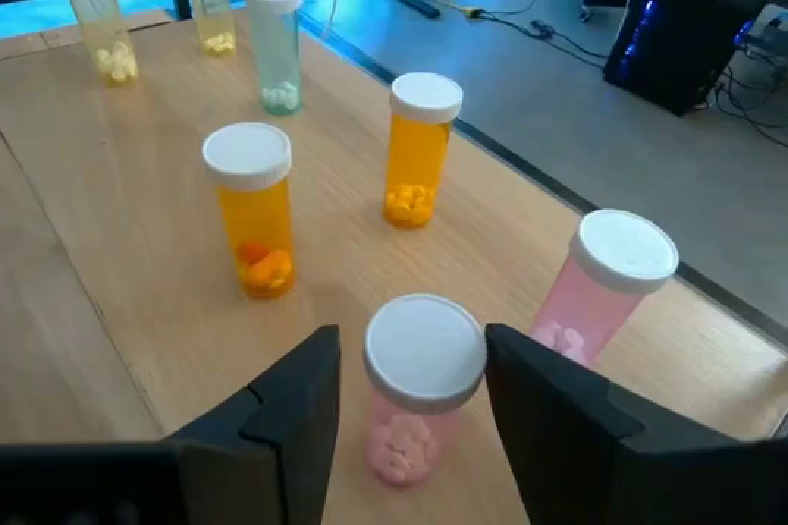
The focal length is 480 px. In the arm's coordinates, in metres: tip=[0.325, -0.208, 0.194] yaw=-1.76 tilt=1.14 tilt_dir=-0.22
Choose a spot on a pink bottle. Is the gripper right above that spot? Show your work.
Pink bottle: at (420, 415)
Where the gripper would land: (421, 341)
Offset right in the picture: about -0.001 m
Offset up in the picture: about -0.017 m
Picture right, in the arm's axes = (cos(yaw), sin(yaw)) = (cos(-1.76), sin(-1.76)) = (-0.188, -0.982)
Picture up, in the arm's axes = (-sin(yaw), cos(yaw)) = (0.982, -0.188)
Move = offset right * picture right + offset up * picture up = -0.001 * (-0.188, -0.982) + (-0.017) * (0.982, -0.188) = (-0.017, 0.004) m
New position = tip + move = (0.325, -0.208) + (-0.017, 0.004) = (0.308, -0.204) m
Distance to move = sqrt((-0.017)^2 + 0.004^2) = 0.017 m
Lined up (within 0.02 m)? 0.017 < 0.02, so yes
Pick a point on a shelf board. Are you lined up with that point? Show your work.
Shelf board: at (116, 291)
Where the gripper would land: (421, 341)
Offset right in the picture: about -0.106 m
Offset up in the picture: about 0.054 m
Picture right, in the arm's axes = (cos(yaw), sin(yaw)) = (cos(-1.76), sin(-1.76)) = (-0.188, -0.982)
Picture up, in the arm's axes = (-sin(yaw), cos(yaw)) = (0.982, -0.188)
Move = offset right * picture right + offset up * picture up = -0.106 * (-0.188, -0.982) + 0.054 * (0.982, -0.188) = (0.073, 0.094) m
New position = tip + move = (0.325, -0.208) + (0.073, 0.094) = (0.398, -0.114) m
Distance to move = sqrt(0.073^2 + 0.094^2) = 0.119 m
Lined up (within 0.02 m)? 0.119 >= 0.02, so no
